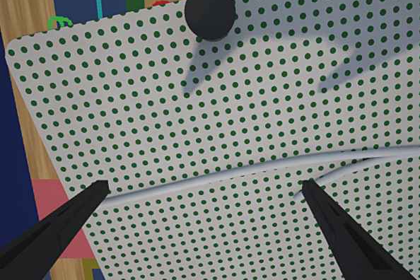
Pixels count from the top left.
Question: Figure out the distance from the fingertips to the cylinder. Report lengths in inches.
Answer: 3 in

